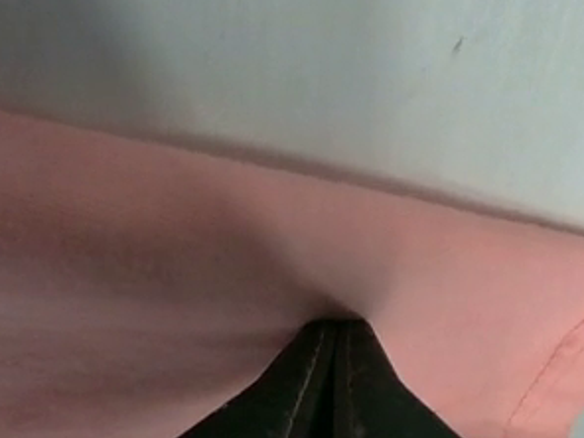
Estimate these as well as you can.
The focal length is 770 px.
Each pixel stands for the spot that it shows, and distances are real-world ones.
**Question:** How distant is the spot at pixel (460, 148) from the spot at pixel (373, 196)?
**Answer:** 1.7 cm.

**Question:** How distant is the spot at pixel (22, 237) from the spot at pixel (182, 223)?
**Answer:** 2.2 cm.

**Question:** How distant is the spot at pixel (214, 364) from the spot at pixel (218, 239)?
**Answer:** 3.2 cm.

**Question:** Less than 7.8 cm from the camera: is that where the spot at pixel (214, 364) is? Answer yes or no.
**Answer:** No.

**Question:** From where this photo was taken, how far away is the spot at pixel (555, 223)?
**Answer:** 15.4 cm.

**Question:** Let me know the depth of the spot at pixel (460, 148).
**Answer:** 12.6 cm.

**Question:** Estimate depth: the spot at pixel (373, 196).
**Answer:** 12.3 cm.

